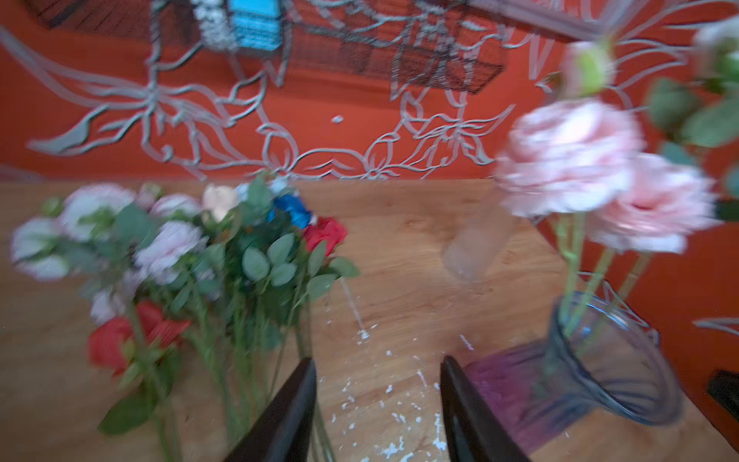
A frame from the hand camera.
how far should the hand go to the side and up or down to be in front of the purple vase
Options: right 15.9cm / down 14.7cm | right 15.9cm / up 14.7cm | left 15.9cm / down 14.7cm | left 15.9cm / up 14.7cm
right 15.9cm / down 14.7cm
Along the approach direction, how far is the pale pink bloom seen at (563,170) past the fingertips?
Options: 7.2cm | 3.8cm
7.2cm
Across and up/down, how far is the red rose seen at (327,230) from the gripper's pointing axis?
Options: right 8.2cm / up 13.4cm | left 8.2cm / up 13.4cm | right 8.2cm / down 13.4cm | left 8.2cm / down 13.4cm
left 8.2cm / down 13.4cm
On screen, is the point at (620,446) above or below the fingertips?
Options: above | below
below
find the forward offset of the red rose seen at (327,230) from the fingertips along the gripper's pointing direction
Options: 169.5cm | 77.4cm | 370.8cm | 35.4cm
35.4cm
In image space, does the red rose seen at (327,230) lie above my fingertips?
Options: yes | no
yes
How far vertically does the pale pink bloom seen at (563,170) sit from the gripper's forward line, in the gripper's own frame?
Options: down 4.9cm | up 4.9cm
up 4.9cm
